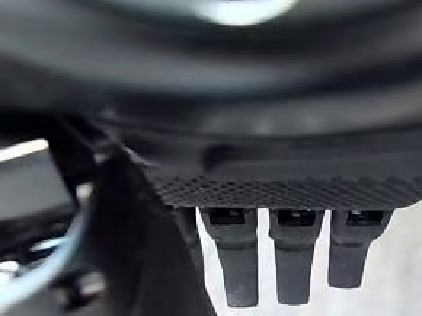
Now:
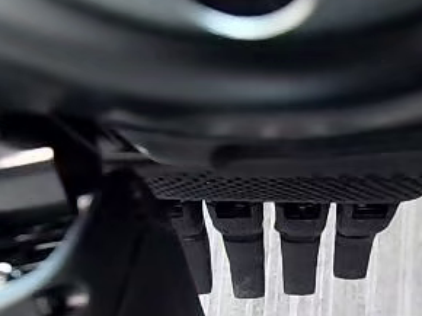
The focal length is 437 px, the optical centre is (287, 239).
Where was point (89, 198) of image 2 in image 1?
on the gripper
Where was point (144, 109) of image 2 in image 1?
on the gripper
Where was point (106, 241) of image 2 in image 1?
on the gripper
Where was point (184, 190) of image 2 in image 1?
on the gripper
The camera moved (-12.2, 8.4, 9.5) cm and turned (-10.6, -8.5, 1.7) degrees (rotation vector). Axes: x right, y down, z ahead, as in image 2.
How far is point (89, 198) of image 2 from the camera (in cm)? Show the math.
Same point in image 1: it moves with the camera, so can't triangulate
Depth ≈ 5.8 cm
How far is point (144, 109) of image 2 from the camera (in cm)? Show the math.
Same point in image 1: it moves with the camera, so can't triangulate
Depth ≈ 5.4 cm
